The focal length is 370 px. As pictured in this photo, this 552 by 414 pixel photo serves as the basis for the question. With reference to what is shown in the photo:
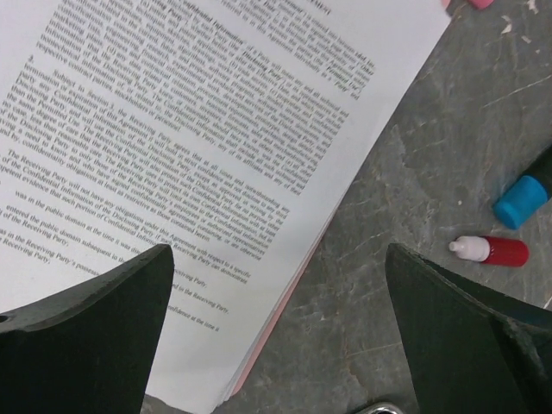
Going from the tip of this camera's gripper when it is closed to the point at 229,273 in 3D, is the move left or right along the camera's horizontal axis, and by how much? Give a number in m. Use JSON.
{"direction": "left", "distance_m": 0.030}

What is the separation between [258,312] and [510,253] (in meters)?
0.182

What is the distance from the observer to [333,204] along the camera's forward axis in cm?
23.9

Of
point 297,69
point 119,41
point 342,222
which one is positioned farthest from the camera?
point 342,222

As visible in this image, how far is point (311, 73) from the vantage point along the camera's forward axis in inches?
8.74

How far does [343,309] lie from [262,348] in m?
0.062

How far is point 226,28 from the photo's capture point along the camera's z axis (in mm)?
208

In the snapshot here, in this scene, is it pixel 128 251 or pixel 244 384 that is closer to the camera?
pixel 128 251

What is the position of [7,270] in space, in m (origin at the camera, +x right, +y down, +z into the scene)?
(-0.146, 0.035, 0.204)

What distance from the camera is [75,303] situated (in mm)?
87

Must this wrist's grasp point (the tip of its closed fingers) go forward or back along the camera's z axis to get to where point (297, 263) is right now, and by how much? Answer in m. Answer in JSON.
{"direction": "forward", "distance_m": 0.091}

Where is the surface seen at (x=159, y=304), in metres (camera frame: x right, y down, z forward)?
(-0.041, 0.034, 0.132)

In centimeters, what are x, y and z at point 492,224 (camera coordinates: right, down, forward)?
(16.3, 1.3, 27.6)

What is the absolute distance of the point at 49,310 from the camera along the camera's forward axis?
8.2 cm

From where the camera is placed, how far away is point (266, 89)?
0.717 feet

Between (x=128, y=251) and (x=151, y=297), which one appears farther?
(x=128, y=251)

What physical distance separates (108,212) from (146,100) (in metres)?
0.066

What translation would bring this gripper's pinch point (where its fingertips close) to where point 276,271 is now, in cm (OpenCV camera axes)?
(-0.1, 2.4, 8.9)

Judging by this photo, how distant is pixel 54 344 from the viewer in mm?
72

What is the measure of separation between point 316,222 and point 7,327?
187 mm

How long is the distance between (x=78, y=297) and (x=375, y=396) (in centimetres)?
25.7

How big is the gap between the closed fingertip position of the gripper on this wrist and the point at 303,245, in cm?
9.2

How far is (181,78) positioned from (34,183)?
3.81 inches

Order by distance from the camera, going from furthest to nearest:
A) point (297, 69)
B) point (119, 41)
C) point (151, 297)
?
point (297, 69) → point (119, 41) → point (151, 297)

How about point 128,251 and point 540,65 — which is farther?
point 540,65

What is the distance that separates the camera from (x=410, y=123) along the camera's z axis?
24.8 centimetres

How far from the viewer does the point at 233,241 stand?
22.9 centimetres
